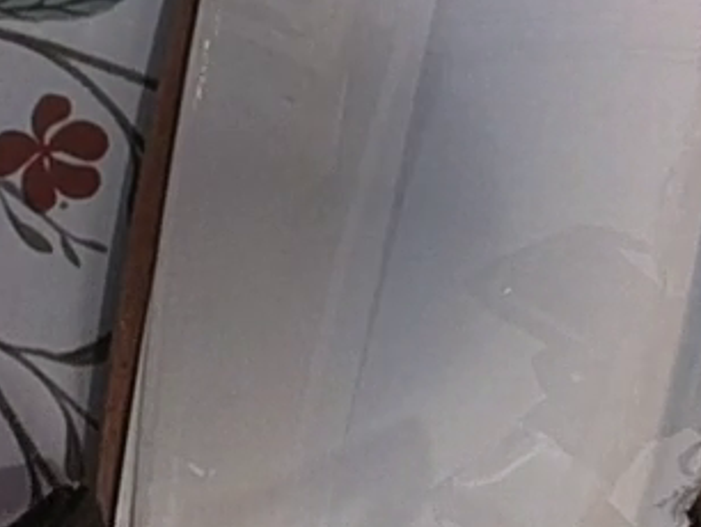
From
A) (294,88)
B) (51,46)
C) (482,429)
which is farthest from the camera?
(482,429)

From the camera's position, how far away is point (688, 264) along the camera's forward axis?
0.597 feet

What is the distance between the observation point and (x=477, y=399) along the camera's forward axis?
0.150 m

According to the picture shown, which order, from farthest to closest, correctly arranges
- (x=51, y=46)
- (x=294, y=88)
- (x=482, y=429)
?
(x=482, y=429) → (x=294, y=88) → (x=51, y=46)

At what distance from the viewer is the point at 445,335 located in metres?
0.142

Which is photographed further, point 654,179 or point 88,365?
point 654,179

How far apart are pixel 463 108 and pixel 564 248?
4.0 cm

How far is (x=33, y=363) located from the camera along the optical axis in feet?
0.339

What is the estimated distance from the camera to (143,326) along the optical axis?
0.365ft

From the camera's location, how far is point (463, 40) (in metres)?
0.133

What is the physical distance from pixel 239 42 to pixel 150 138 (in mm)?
20

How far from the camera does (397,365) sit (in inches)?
5.43

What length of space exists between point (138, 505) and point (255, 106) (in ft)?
0.210

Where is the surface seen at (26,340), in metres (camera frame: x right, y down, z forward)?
(-0.045, 0.012, 0.102)

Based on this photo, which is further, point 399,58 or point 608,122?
point 608,122

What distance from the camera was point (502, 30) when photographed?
0.451 feet

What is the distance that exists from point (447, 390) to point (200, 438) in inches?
1.92

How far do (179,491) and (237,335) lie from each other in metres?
0.027

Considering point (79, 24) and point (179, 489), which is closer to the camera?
point (79, 24)

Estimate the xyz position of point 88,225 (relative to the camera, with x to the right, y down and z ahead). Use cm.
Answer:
(-3.6, -0.5, 10.4)

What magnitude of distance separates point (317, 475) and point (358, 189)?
5.0 cm

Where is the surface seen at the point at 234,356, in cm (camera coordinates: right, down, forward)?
(-1.8, 1.5, 12.0)

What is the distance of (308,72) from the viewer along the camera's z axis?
0.387ft
